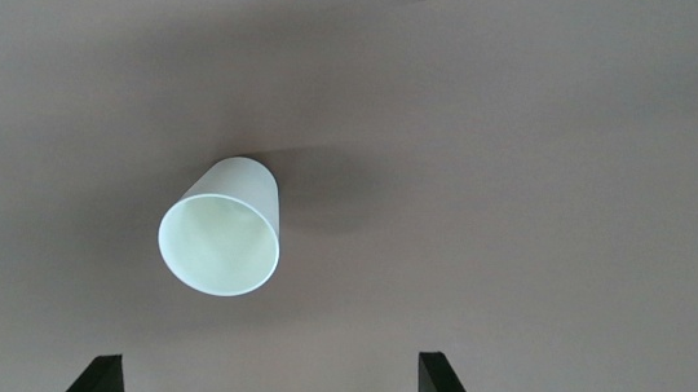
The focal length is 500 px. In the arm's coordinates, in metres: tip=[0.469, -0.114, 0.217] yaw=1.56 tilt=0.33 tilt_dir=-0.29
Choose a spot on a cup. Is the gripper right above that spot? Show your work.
Cup: pixel (216, 254)
Where the gripper would land: (313, 134)
Offset right in the picture: about -0.063 m
Offset up in the picture: about -0.071 m
Picture right, in the arm's axes = (cos(yaw), sin(yaw)) = (cos(1.56), sin(1.56)) = (0.011, 1.000)
Picture up, in the arm's axes = (-sin(yaw), cos(yaw)) = (-1.000, 0.011)
Move = offset right * picture right + offset up * picture up = -0.063 * (0.011, 1.000) + (-0.071) * (-1.000, 0.011) = (0.070, -0.064) m
New position = tip + move = (0.469, -0.114) + (0.070, -0.064) = (0.539, -0.178) m
Distance to move = sqrt(0.070^2 + (-0.064)^2) = 0.095 m
Lined up (within 0.02 m)? 0.095 >= 0.02, so no
